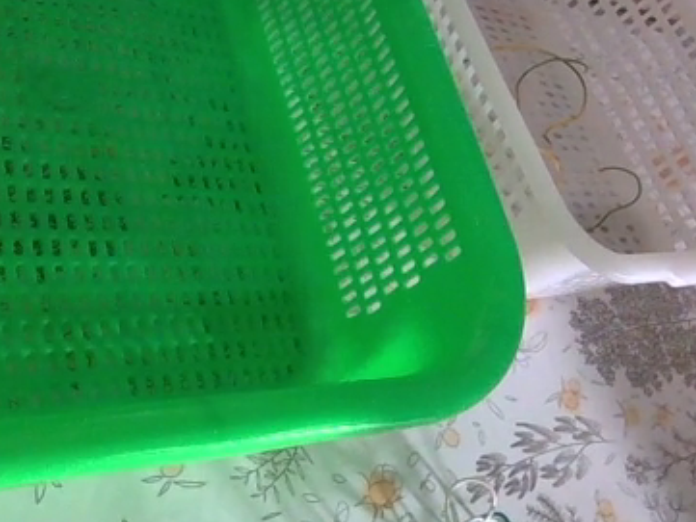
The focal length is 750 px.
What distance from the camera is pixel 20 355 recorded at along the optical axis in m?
0.275

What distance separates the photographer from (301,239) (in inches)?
14.00

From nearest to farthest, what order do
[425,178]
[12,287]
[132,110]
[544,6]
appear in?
[12,287]
[425,178]
[132,110]
[544,6]

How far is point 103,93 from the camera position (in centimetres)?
35.1

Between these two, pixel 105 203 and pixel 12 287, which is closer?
pixel 12 287

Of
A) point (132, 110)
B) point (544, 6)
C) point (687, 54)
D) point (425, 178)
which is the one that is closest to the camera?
point (425, 178)

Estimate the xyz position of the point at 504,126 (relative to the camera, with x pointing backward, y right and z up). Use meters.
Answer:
(-0.320, 0.067, 0.058)

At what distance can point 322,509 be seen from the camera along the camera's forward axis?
0.303 metres

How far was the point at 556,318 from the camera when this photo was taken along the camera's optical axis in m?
0.429

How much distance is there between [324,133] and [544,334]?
16.9 cm

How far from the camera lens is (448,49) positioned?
0.351m

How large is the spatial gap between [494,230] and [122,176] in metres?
0.161

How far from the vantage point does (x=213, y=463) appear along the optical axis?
29.1cm

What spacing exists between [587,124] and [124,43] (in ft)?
1.079

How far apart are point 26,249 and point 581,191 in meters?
0.345

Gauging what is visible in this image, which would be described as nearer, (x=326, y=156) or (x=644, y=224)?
(x=326, y=156)

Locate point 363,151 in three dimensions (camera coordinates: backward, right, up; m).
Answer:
(-0.339, 0.008, 0.049)

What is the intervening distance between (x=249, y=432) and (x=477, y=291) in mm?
114

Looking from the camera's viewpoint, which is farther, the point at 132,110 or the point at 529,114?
the point at 529,114

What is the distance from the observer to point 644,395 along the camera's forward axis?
435mm

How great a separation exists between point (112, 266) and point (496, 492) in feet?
0.651

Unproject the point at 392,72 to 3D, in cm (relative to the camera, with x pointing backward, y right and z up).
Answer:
(-33.1, 2.0, 8.2)

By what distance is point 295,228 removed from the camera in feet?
1.176
